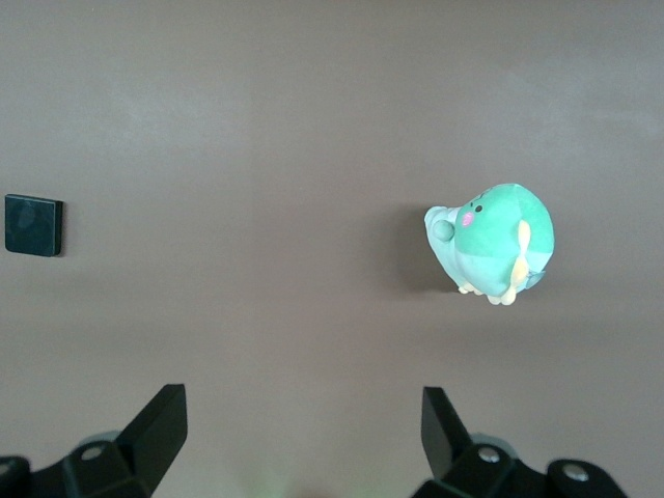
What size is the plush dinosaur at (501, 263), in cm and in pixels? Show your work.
Physical size ≈ 12.1 cm
Edge pixels: (478, 196), (514, 301)
Size in the image = √((514 − 478)² + (301 − 196)²) = 111 px
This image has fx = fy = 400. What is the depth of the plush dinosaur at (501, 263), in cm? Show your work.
Distance = focal length × physical size ÷ size in the image = 400 × 12.1 ÷ 111 = 43.6 cm
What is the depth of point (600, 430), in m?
0.642
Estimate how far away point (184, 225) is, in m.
0.592
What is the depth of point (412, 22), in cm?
54.3
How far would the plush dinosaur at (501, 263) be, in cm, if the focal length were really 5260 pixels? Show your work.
Distance = focal length × physical size ÷ size in the image = 5260 × 12.1 ÷ 111 = 573.4 cm
